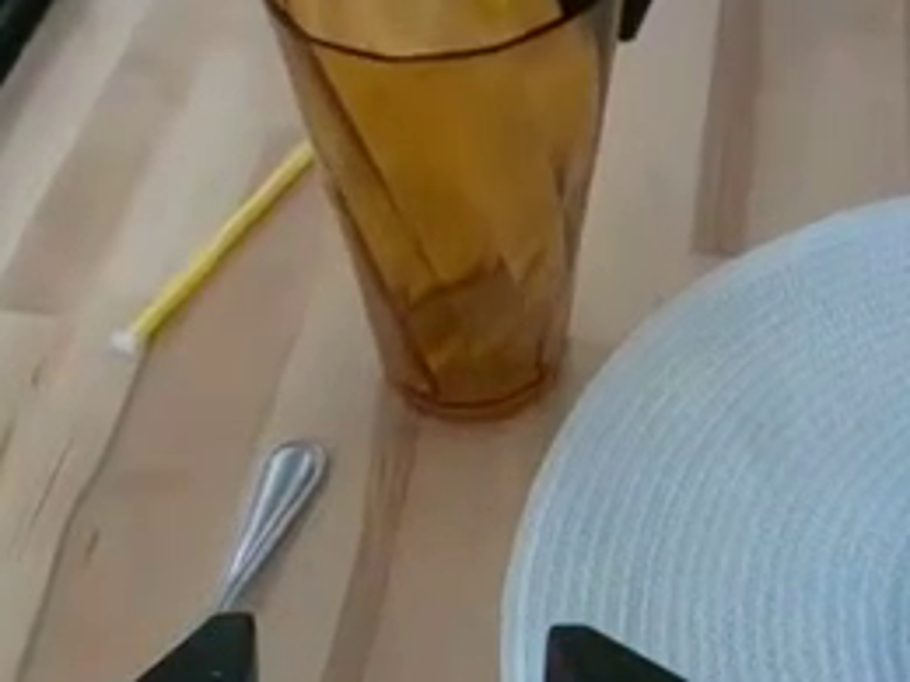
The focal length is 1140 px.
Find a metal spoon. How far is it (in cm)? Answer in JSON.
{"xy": [288, 477], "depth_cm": 38.1}
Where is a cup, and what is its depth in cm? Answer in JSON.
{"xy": [446, 64], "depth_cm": 25.7}
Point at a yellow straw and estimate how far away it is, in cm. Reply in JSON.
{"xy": [134, 337], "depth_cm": 42.4}
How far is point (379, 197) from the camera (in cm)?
29.6
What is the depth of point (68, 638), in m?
0.36
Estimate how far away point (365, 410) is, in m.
0.39
